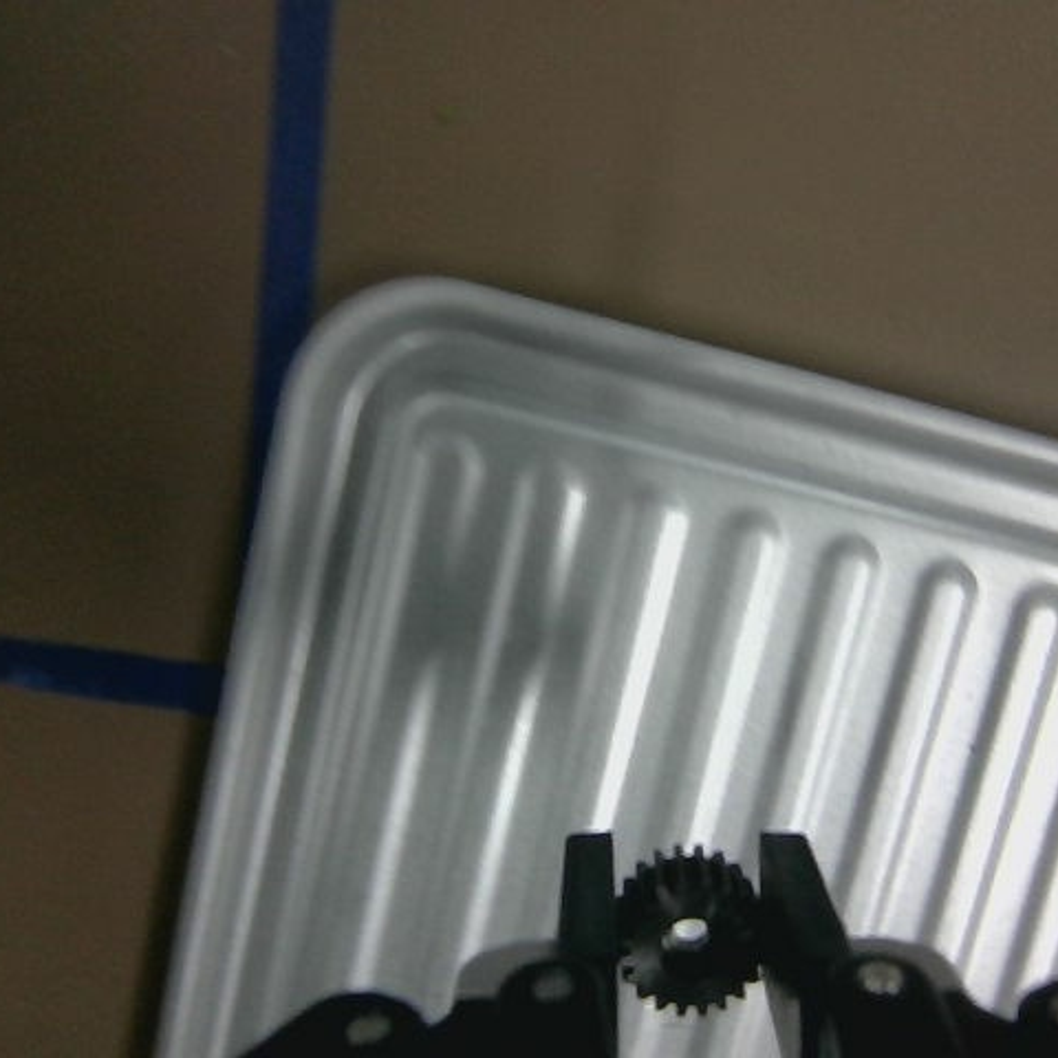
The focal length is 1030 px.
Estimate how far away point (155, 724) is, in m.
0.199
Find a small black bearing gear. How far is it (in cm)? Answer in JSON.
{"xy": [686, 909], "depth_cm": 13.7}
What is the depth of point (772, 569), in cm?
19.9
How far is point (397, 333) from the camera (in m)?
0.186
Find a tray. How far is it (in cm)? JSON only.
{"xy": [594, 574], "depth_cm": 19.8}
